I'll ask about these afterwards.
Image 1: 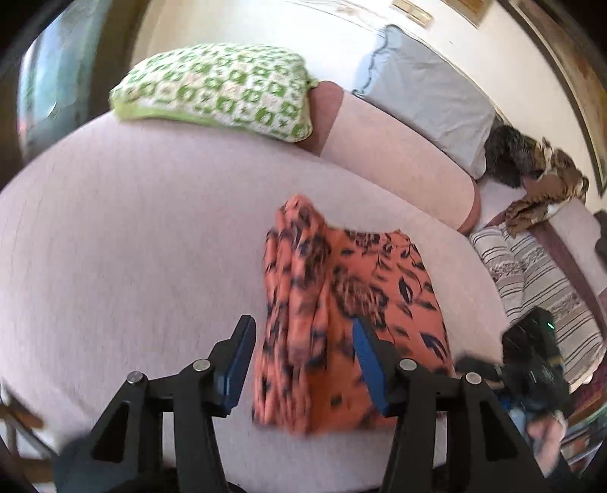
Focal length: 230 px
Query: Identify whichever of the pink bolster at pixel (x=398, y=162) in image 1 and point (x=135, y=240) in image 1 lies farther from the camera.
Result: The pink bolster at pixel (x=398, y=162) in image 1
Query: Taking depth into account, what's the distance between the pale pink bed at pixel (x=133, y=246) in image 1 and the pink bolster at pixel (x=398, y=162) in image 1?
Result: 28.8 in
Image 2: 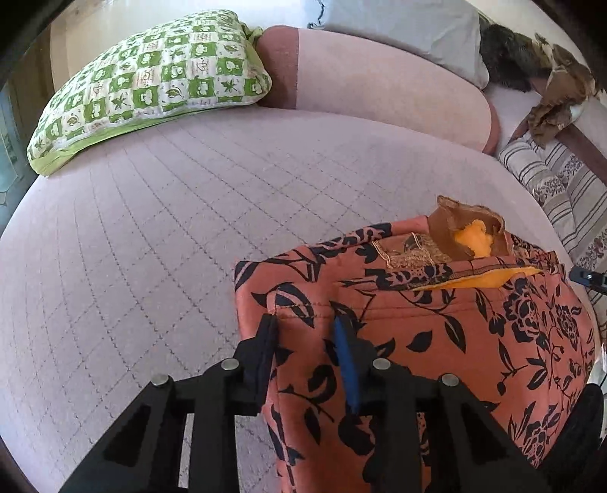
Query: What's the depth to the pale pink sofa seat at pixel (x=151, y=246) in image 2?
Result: 6.3 in
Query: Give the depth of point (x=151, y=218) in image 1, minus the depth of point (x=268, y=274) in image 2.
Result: 3.1 in
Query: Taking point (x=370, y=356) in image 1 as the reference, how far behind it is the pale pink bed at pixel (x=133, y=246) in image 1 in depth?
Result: 4.3 in
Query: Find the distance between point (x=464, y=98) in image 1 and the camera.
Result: 20.0 in
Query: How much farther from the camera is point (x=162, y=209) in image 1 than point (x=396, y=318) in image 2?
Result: 4.4 in
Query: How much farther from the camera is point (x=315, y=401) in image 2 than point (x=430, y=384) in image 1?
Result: 1.1 in
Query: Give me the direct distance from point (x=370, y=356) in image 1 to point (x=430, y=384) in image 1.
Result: 1.2 in
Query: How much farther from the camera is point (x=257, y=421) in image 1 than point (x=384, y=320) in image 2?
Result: 0.8 in
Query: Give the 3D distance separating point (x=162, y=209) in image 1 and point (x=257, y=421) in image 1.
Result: 9.9 in
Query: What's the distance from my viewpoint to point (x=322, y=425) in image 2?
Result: 3.4 in
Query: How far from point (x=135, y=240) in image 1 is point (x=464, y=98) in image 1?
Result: 37.9 in
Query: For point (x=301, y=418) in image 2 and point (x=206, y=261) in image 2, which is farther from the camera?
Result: Point (x=206, y=261) in image 2
